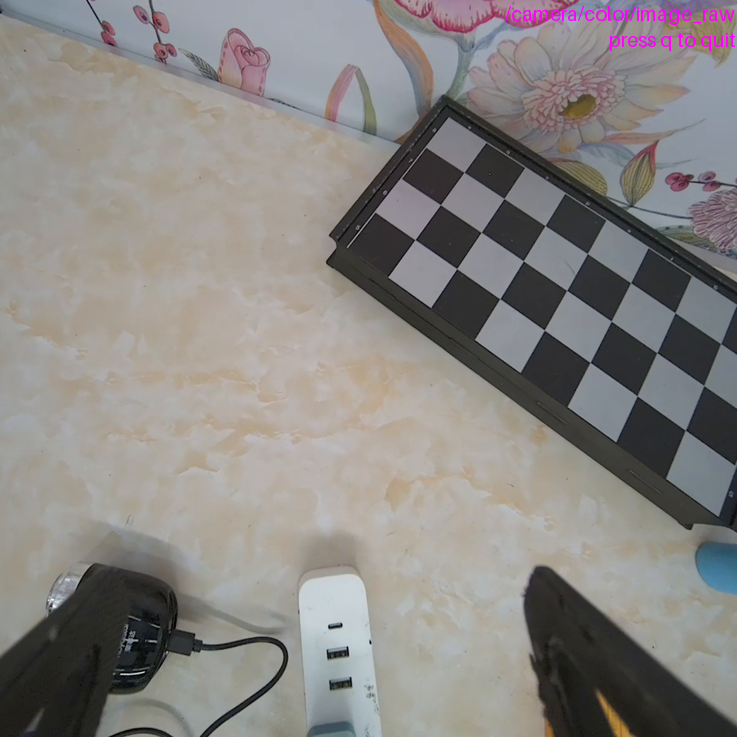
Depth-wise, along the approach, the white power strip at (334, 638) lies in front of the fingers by 8 cm.
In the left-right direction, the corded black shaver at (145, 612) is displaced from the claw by 10 cm to the left.
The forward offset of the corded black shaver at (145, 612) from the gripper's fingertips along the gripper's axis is 8 cm.
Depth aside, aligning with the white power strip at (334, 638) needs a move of 0 cm to the right and 15 cm down.
